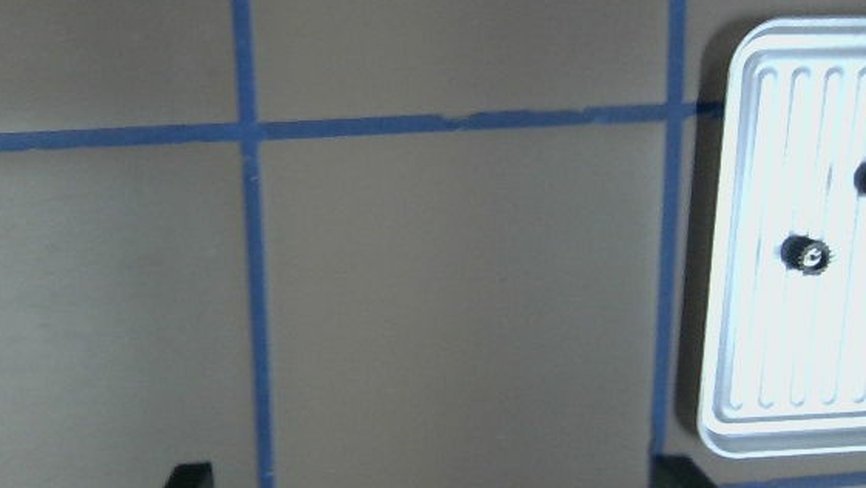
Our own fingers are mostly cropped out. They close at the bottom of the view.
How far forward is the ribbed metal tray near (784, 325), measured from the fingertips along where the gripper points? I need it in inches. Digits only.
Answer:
10.8
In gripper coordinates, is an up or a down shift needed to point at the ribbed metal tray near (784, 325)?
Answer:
down
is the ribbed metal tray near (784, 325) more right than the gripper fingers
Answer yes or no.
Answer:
Yes
